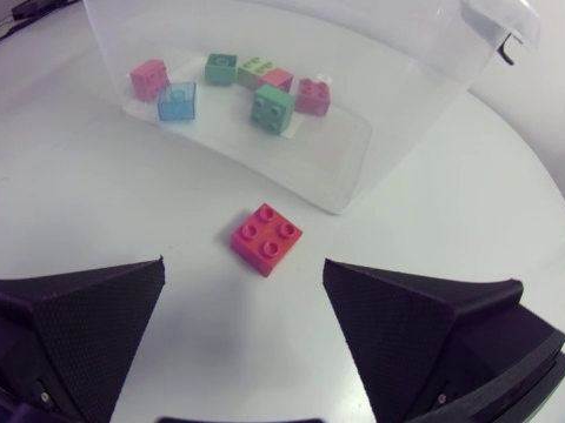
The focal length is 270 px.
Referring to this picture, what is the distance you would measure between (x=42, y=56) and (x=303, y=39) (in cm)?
47.2

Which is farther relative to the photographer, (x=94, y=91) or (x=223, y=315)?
(x=94, y=91)

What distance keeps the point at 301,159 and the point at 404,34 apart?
0.107m

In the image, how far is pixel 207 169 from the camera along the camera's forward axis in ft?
0.646

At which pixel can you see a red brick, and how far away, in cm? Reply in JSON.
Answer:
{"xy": [266, 239], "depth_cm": 15.8}

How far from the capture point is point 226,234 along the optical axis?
0.571 feet

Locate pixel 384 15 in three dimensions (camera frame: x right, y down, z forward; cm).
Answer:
(4.0, -6.9, 7.3)

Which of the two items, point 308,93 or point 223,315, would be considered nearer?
point 308,93

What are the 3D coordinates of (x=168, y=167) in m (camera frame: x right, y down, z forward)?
(-0.087, -0.034, 0.191)

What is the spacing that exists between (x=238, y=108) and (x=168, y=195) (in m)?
0.079

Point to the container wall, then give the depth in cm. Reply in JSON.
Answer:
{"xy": [376, 129], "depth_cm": 12.4}

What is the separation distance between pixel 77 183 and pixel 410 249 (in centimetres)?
27.2

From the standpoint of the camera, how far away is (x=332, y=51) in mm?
97

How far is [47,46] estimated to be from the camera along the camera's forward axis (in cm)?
27.3

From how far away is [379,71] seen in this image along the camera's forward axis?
9.5 centimetres

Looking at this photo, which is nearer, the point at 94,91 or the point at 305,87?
the point at 305,87

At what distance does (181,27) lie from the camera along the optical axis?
0.365 feet

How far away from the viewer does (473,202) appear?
0.249m

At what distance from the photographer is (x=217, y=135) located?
0.632 feet
